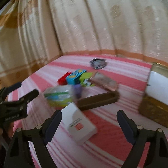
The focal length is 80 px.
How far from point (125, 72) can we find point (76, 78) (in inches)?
7.12

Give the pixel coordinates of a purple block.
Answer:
(78, 90)

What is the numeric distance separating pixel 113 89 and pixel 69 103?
113 millimetres

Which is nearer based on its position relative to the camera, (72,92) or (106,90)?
(72,92)

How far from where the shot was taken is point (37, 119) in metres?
0.175

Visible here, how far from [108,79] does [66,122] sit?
14.6cm

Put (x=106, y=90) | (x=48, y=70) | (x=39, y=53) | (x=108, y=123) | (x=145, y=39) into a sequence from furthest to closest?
(x=39, y=53) → (x=48, y=70) → (x=145, y=39) → (x=106, y=90) → (x=108, y=123)

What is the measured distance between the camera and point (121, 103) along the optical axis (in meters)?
0.167

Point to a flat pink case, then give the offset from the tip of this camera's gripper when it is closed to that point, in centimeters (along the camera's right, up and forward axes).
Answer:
(104, 81), offset (4.3, 5.1, 6.8)

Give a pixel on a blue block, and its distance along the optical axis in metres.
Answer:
(75, 77), 0.242 metres

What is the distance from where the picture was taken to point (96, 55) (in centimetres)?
47.0

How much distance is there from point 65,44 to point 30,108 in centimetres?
54.9

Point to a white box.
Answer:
(80, 122)

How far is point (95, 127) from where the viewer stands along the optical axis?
113mm

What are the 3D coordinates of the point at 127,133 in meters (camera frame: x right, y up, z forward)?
(0.047, -0.054, 0.065)

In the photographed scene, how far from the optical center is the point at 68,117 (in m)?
0.137

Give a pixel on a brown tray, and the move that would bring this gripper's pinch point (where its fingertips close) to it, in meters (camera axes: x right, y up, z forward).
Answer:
(98, 101), offset (0.023, 0.007, 0.045)

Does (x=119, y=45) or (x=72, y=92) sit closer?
(x=72, y=92)

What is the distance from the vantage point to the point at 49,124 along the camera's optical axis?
73 millimetres

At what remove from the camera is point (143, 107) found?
0.115 meters

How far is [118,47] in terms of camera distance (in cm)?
38.6

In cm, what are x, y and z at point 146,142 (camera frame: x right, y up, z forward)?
(11.1, -10.4, 7.7)

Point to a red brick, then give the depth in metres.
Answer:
[63,78], 0.275 metres
